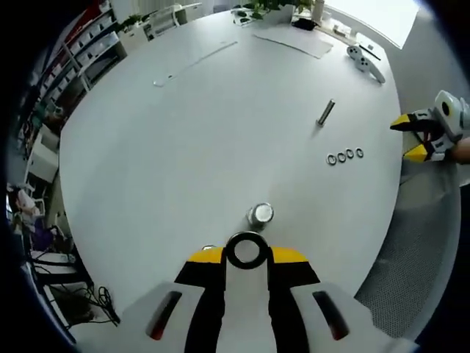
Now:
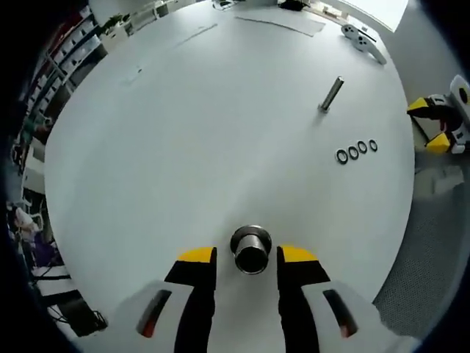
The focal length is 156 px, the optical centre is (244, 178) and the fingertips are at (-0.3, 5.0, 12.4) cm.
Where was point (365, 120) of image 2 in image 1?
[355, 132]
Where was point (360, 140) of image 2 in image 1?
[349, 148]
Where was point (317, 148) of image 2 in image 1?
[312, 153]
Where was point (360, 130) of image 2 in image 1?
[350, 140]
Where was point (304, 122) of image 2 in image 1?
[303, 134]
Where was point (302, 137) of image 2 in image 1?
[302, 144]
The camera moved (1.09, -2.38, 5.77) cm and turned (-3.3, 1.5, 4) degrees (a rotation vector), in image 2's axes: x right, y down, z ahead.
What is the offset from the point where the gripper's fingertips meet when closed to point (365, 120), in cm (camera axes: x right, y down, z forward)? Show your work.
Match in image 1: (355, 132)
Lens distortion: too large to triangulate
Depth ≈ 18.0 cm
Right of the camera ≈ 19.5 cm
Down from the camera ≈ -9.4 cm
From the fingertips = (right, down, depth) - fingertips = (19.5, -9.4, 18.0) - (-0.3, 5.0, 12.4) = (19.8, -14.4, 5.6) cm
Is that point where the fingertips would close? no
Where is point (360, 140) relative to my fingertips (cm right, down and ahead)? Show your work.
Match in image 1: (349, 148)
Lens distortion: too large to triangulate
Depth ≈ 17.1 cm
Right of the camera ≈ 16.6 cm
Down from the camera ≈ -5.4 cm
From the fingertips = (right, down, depth) - fingertips = (16.6, -5.4, 17.1) - (-0.3, 5.0, 12.4) = (16.9, -10.4, 4.7) cm
Is that point where the fingertips would close? no
